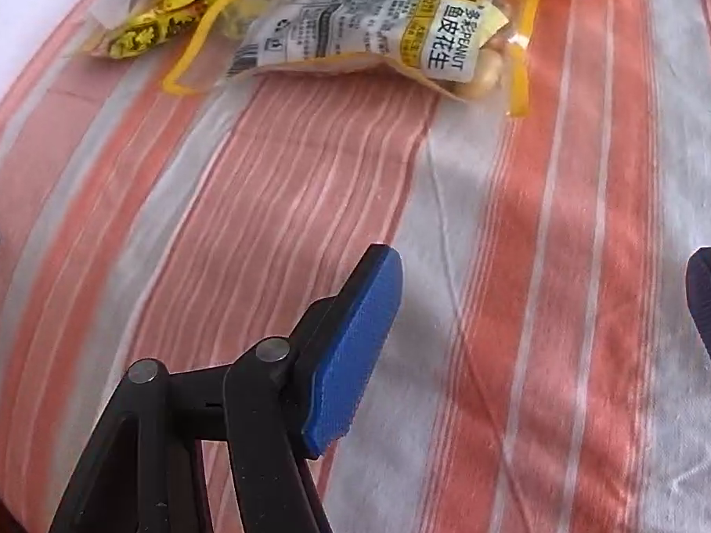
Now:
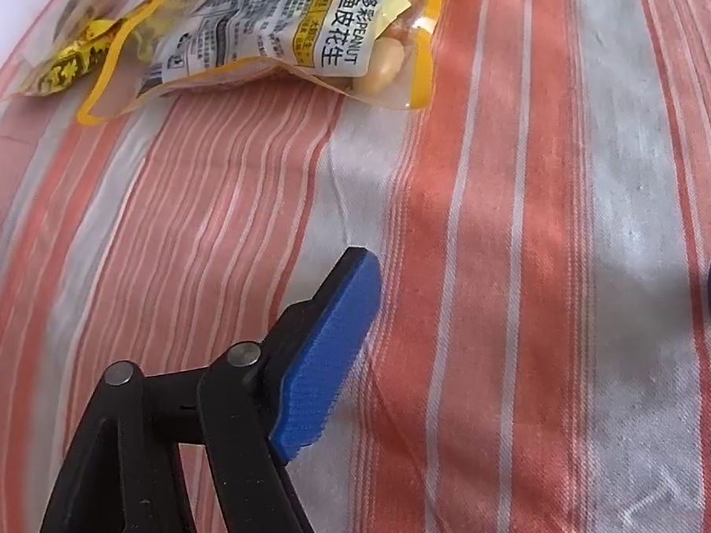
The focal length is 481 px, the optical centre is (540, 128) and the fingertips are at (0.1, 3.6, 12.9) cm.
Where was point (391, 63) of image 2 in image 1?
[493, 72]
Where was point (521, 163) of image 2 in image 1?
[603, 173]
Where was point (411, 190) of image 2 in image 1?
[508, 188]
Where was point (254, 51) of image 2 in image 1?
[360, 46]
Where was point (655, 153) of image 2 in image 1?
out of view
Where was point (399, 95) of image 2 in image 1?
[500, 103]
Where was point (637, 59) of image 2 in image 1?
[704, 92]
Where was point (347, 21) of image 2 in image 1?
[452, 29]
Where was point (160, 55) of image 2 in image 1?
[256, 37]
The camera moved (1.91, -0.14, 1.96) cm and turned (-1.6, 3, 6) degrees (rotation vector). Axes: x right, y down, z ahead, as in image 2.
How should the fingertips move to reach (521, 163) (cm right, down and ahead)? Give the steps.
In image 1: (603, 173)
Lens distortion: small
With the camera's turn undone = (603, 173) rotated by (1.6, -3, -6) degrees = (581, 154)
Disparity in x = 581 - 521 = 60 px
Pixels from centre = 581 - 540 = 41 px
Depth = (focal length * move right - pixels from centre * move ahead) / disparity = (481 * 1.91 - 41 * 1.96) / 60 = (918.71 - 80.36) / 60 = 838.35 / 60 = 14.0 cm
Right of the camera = (x - centre x) * depth / focal length = (521 - 540) * 14.0 / 481 = -0.6 cm
Down from the camera = (y - centre y) * depth / focal length = (163 - 128) * 14.0 / 481 = 1.0 cm
Offset = (right, down, depth) - fingertips = (-0.6, 1.0, 14.0) - (0.1, 3.6, 12.9) = (-0.7, -2.6, 1.1) cm
Is that point where the fingertips would close? no
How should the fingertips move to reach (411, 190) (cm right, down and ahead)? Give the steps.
In image 1: (508, 188)
Lens distortion: small
With the camera's turn undone = (508, 188) rotated by (1.6, -3, -6) degrees = (489, 179)
Disparity in x = 489 - 411 = 78 px
Pixels from centre = 489 - 540 = -51 px
Depth = (focal length * move right - pixels from centre * move ahead) / disparity = (481 * 1.91 - (-51) * 1.96) / 78 = (918.71 - (-99.96)) / 78 = 1018.67 / 78 = 13.1 cm
Right of the camera = (x - centre x) * depth / focal length = (411 - 540) * 13.1 / 481 = -3.5 cm
Down from the camera = (y - centre y) * depth / focal length = (190 - 128) * 13.1 / 481 = 1.7 cm
Offset = (right, down, depth) - fingertips = (-3.5, 1.7, 13.1) - (0.1, 3.6, 12.9) = (-3.6, -1.9, 0.2) cm
Is that point where the fingertips would close? maybe
